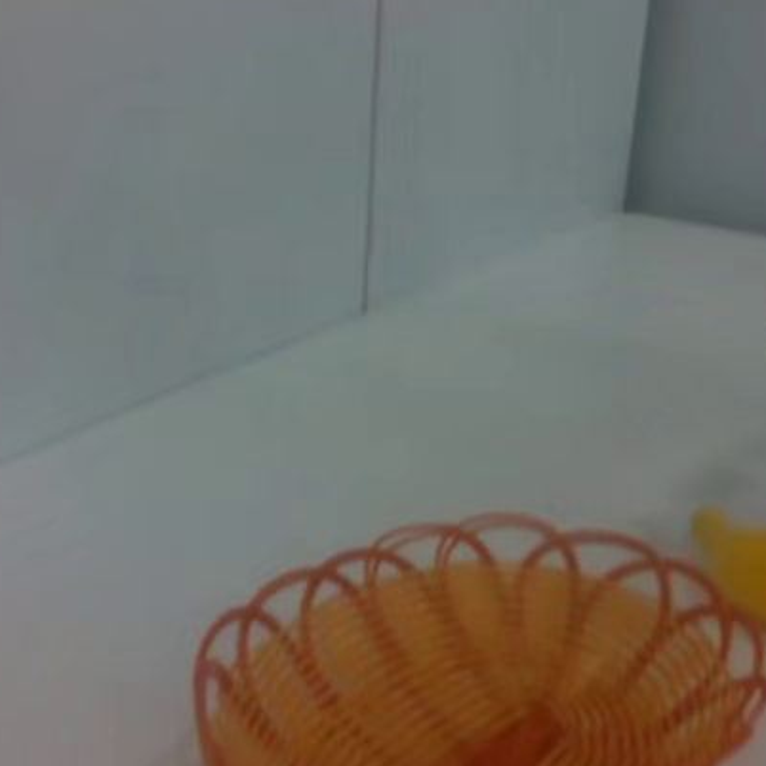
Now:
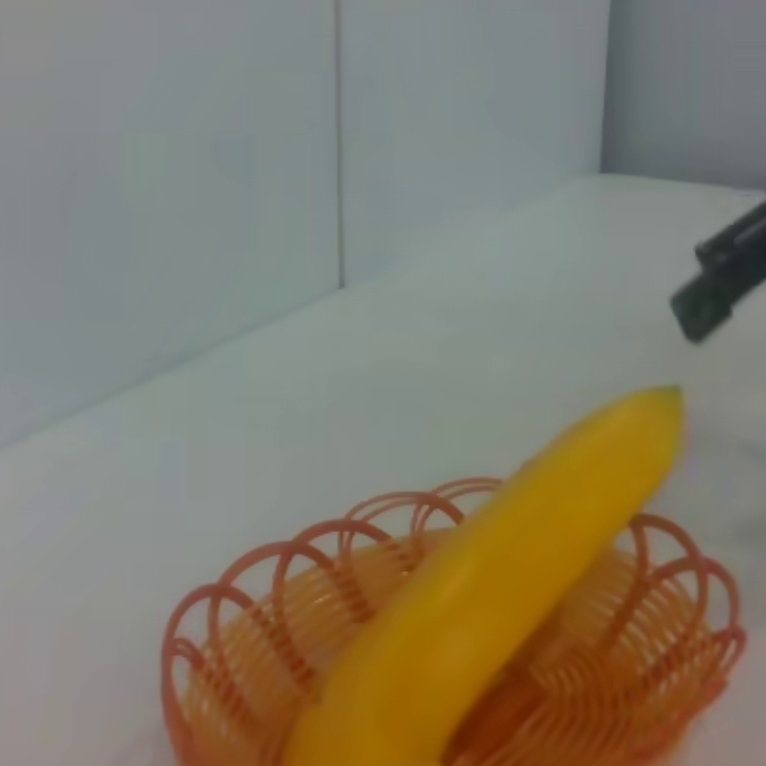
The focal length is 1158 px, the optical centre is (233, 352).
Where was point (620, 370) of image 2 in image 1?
[641, 411]
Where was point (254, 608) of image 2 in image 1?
[282, 633]
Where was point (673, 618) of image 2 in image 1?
[695, 662]
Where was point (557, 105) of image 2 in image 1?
[586, 143]
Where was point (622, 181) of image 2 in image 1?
[645, 222]
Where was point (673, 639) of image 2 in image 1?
[694, 683]
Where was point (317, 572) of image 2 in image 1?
[343, 599]
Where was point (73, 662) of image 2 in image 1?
[93, 672]
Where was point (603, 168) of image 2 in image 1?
[627, 208]
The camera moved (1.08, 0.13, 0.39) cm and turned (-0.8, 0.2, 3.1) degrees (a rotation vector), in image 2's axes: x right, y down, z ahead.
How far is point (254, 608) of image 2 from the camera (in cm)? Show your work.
Match in image 1: (282, 633)
Lens distortion: small
Corrected for the turn = (282, 633) rotated by (0.8, -0.2, -3.1) degrees = (292, 613)
Disparity in x = 292 - 254 = 38 px
Pixels from centre = 292 - 233 = 59 px
Depth = (focal length * move right - pixels from centre * move ahead) / disparity = (1158 * 1.08 - 59 * 0.39) / 38 = (1250.64 - 23.01) / 38 = 1227.63 / 38 = 32.3 cm
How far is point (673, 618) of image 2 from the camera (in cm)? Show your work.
Match in image 1: (695, 662)
Lens distortion: small
Corrected for the turn = (695, 662) rotated by (0.8, -0.2, -3.1) degrees = (704, 619)
Disparity in x = 704 - 673 = 31 px
Pixels from centre = 704 - 233 = 471 px
Depth = (focal length * move right - pixels from centre * move ahead) / disparity = (1158 * 1.08 - 471 * 0.39) / 31 = (1250.64 - 183.69) / 31 = 1066.95 / 31 = 34.4 cm
